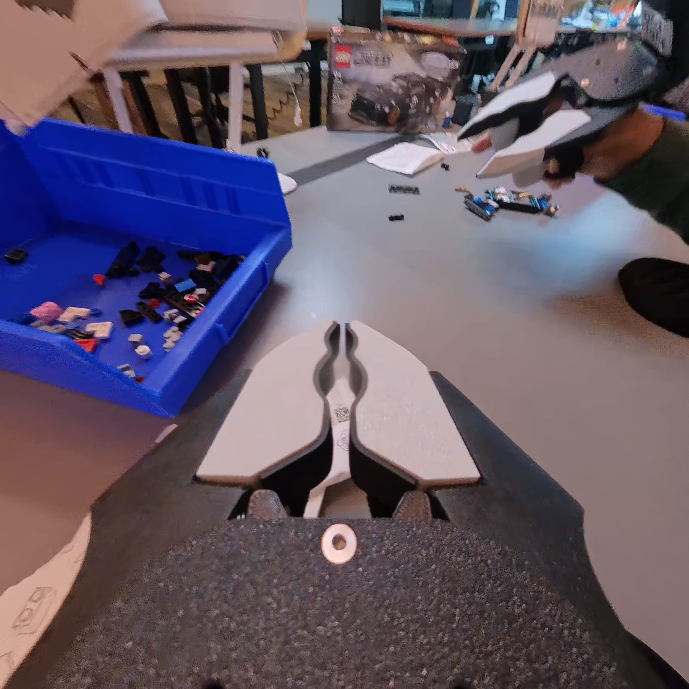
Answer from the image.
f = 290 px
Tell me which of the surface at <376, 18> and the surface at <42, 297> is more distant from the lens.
the surface at <376, 18>

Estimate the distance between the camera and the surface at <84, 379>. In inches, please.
approx. 6.4 in

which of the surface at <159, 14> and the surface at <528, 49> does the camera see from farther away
the surface at <528, 49>

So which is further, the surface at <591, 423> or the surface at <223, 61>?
the surface at <223, 61>

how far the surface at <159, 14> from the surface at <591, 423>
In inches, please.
approx. 18.4 in

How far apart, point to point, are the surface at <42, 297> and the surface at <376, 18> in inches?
approx. 180.7 in

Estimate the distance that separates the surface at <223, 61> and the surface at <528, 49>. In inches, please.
approx. 48.6 in

